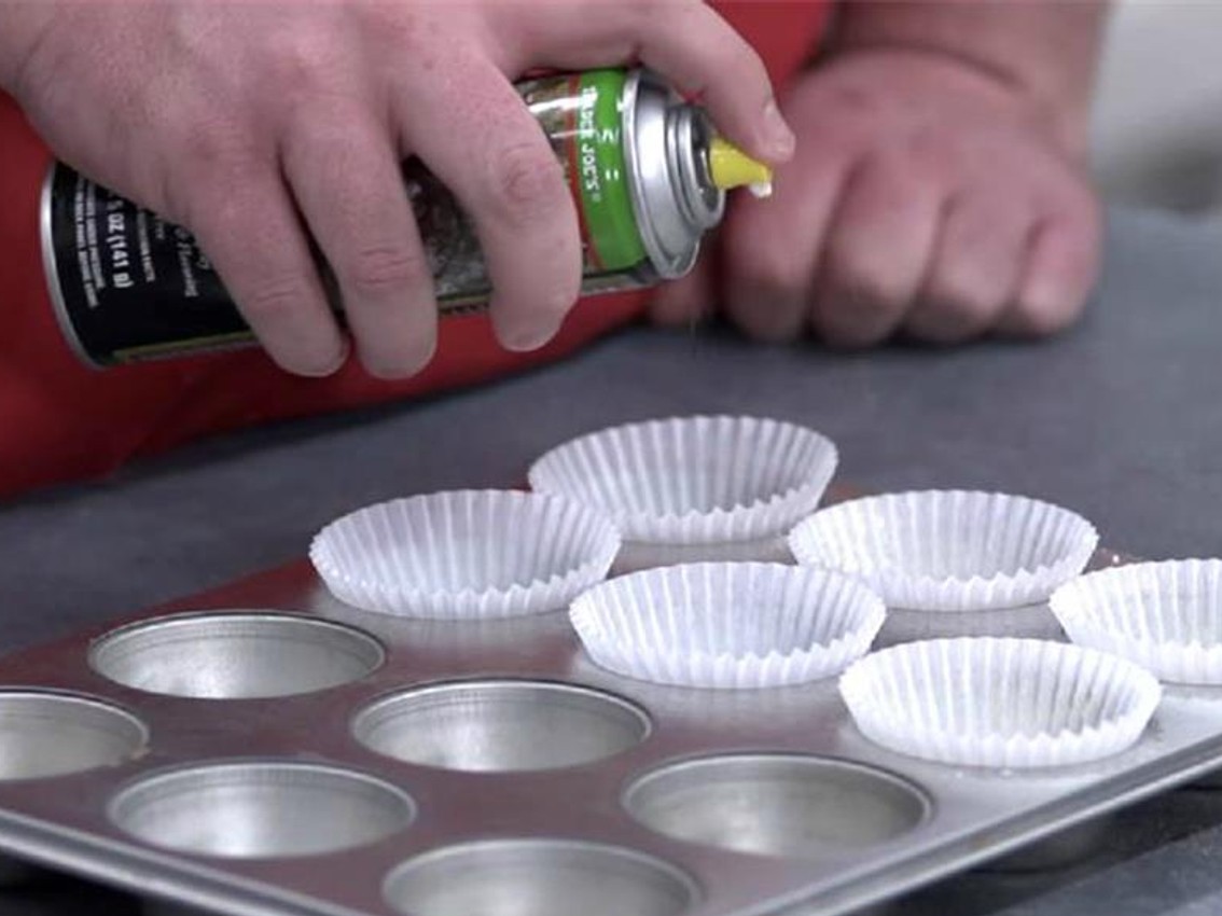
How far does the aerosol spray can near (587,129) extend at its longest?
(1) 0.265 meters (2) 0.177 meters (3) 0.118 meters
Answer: 2
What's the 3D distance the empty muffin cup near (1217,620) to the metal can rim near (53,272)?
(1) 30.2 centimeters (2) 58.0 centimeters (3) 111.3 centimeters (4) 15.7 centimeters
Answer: 1
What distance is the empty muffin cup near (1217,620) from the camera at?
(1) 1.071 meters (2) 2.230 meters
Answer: 1
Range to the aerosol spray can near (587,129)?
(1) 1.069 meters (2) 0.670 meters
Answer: 1
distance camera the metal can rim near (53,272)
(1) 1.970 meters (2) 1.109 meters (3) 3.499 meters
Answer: 2
